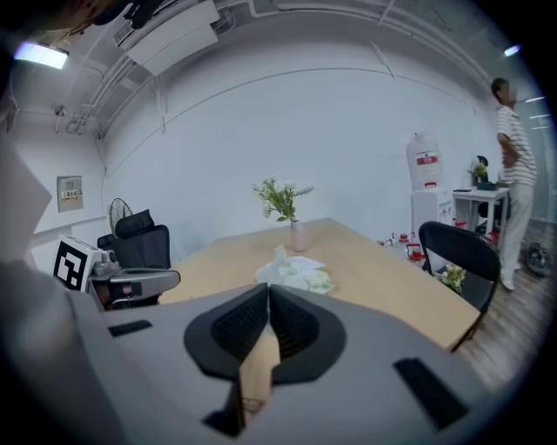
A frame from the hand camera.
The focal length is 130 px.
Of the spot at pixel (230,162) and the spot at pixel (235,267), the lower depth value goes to the spot at pixel (235,267).
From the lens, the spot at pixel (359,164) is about 35.7 in away.
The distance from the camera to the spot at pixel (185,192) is 43.1 in.
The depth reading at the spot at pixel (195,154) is 40.1 in.
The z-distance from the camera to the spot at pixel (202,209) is 43.5 in.
